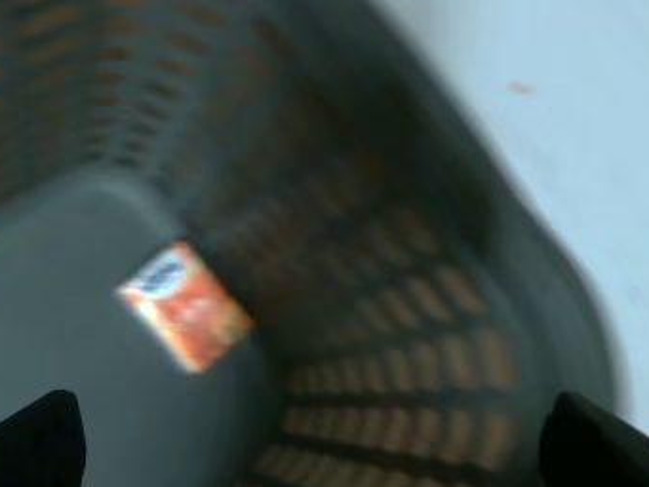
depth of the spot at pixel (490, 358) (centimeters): 28
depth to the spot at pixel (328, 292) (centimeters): 35
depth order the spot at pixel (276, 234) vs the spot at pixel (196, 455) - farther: spot at pixel (196, 455)
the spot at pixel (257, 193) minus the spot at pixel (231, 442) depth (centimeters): -7
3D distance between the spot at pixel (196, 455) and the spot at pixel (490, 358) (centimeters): 22
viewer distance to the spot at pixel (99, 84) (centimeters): 32
